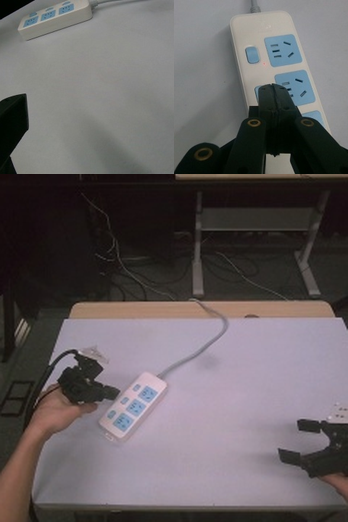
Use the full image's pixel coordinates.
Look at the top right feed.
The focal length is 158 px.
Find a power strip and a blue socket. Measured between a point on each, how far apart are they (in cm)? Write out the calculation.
Power strip: at (262, 24), depth ≈ 16.8 cm
Blue socket: at (296, 85), depth ≈ 15.3 cm
Difference in the image plane ≈ 7.2 cm
Depth difference = 16.8 - 15.3 = 1.5 cm
Total distance = √(difference in the image plane² + depth difference²) = √(7.2² + 1.5²) = 7.4 cm
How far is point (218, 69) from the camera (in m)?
0.178
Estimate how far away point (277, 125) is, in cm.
7.5
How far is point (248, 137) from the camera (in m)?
0.060
